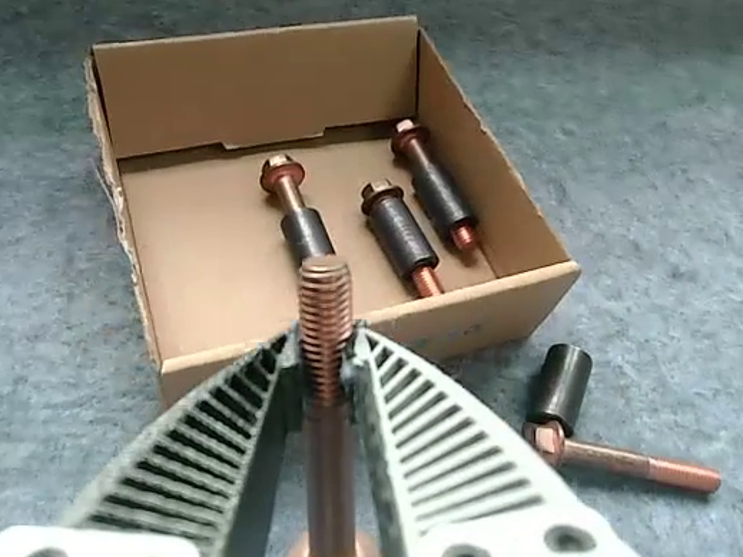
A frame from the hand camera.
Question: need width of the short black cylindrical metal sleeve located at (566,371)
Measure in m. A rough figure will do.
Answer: 0.02 m.

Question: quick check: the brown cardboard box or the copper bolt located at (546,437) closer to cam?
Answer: The copper bolt.

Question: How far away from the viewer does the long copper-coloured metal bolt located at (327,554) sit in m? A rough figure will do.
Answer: 0.13 m.

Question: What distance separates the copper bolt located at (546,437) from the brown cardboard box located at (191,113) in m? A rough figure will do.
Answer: 0.20 m.

